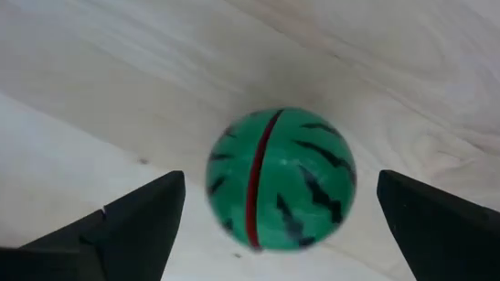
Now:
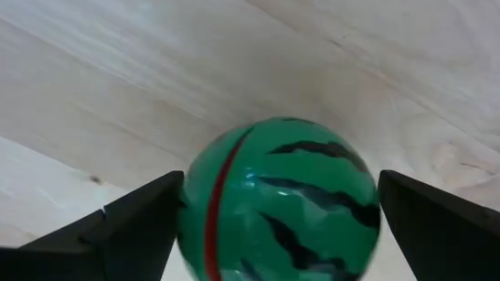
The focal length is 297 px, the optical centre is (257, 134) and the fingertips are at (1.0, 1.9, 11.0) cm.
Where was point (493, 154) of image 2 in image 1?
[464, 144]
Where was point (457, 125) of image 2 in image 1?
[432, 120]
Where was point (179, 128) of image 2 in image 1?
[206, 118]
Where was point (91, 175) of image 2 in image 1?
[140, 158]
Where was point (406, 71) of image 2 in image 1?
[390, 77]
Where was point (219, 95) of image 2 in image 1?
[238, 92]
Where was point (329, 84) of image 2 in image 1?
[327, 86]
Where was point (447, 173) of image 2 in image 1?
[426, 159]
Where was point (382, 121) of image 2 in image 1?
[371, 115]
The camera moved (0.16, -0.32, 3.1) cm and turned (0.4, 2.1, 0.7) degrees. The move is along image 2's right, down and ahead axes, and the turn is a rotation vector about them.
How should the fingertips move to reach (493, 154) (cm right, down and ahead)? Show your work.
In image 1: (464, 144)
Lens distortion: small
Without the rotation = (464, 144) rotated by (-0.4, -2.1, -0.7) degrees = (448, 143)
Disparity in x = 448 - 493 = -45 px
Pixels from centre = 448 - 257 = 191 px
Depth = (focal length * move right - pixels from centre * move ahead) / disparity = (297 * 0.16 - 191 * 3.1) / (-45) = (47.52 - 592.1) / (-45) = -544.58 / (-45) = 12.1 cm
Right of the camera = (x - centre x) * depth / focal length = (493 - 257) * 12.1 / 297 = 9.6 cm
Down from the camera = (y - centre y) * depth / focal length = (154 - 134) * 12.1 / 297 = 0.8 cm
From the fingertips = (right, down, depth) - fingertips = (9.6, 0.8, 12.1) - (1.0, 1.9, 11.0) = (8.6, -1.1, 1.1) cm
Between the fingers? no
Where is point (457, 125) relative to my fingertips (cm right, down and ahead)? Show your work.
In image 1: (432, 120)
Lens distortion: small
Without the rotation = (432, 120) rotated by (-0.4, -2.1, -0.7) degrees = (417, 120)
Disparity in x = 417 - 457 = -40 px
Pixels from centre = 417 - 257 = 160 px
Depth = (focal length * move right - pixels from centre * move ahead) / disparity = (297 * 0.16 - 160 * 3.1) / (-40) = (47.52 - 496) / (-40) = -448.48 / (-40) = 11.2 cm
Right of the camera = (x - centre x) * depth / focal length = (457 - 257) * 11.2 / 297 = 7.5 cm
Down from the camera = (y - centre y) * depth / focal length = (125 - 134) * 11.2 / 297 = -0.3 cm
From the fingertips = (right, down, depth) - fingertips = (7.5, -0.3, 11.2) - (1.0, 1.9, 11.0) = (6.5, -2.2, 0.2) cm
Between the fingers? no
